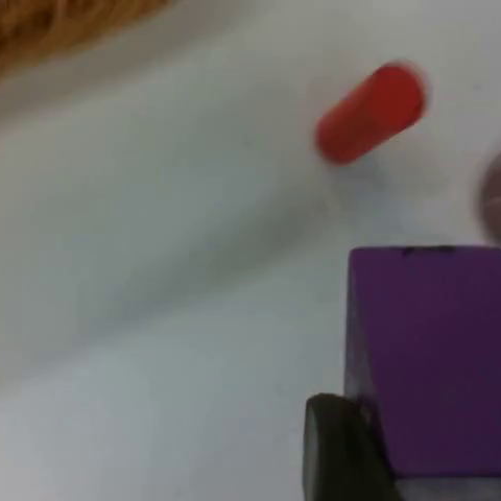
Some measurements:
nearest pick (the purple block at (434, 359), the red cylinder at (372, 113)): The purple block.
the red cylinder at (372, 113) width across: 2.7 cm.
